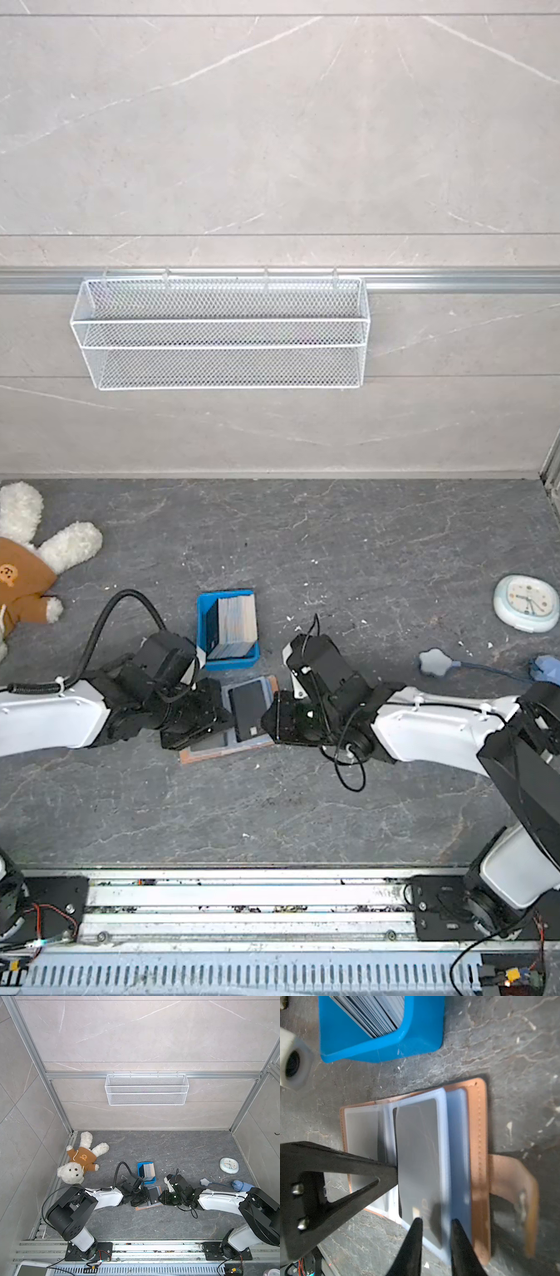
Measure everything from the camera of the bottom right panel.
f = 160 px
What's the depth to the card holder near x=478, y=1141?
9.1 cm.
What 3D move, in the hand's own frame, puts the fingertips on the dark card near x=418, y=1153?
Left: 1.1 cm, then up: 2.9 cm, then forward: 3.0 cm.
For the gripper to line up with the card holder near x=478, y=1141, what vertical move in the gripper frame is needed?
Up: 4.4 cm.
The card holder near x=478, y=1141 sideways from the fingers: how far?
Right: 2.6 cm.
